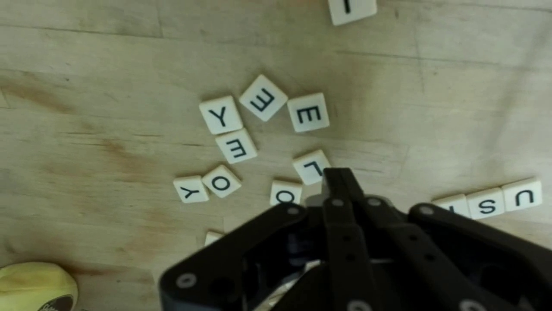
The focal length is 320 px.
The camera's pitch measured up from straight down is 35 deg.
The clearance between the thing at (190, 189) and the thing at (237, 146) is 2.4 centimetres.
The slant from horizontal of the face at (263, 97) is 1 deg.
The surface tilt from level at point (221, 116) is 2 deg.
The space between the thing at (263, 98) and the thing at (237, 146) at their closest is 1.2 centimetres.
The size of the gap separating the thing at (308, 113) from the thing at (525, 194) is 10.7 centimetres.
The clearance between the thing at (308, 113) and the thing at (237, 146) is 2.6 centimetres.
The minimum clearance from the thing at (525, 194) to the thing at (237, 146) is 14.1 centimetres.
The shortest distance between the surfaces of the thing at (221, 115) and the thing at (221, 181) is 2.3 centimetres.
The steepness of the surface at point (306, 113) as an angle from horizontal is 1 deg.
